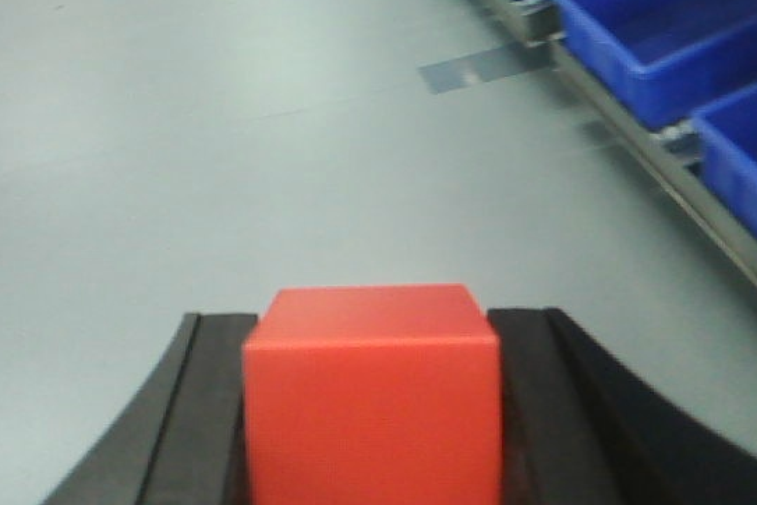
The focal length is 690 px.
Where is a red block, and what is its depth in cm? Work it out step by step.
Location: (372, 382)
Edges: (246, 407), (499, 407)
Span in pixels = 499 - 246 = 253 px
Physical span ≈ 3.6 cm
Distance = focal length * physical span / span in pixels = 690 * 3.6 / 253 = 9.8 cm
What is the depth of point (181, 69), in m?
2.054
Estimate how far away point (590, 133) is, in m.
1.620
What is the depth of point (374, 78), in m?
1.867
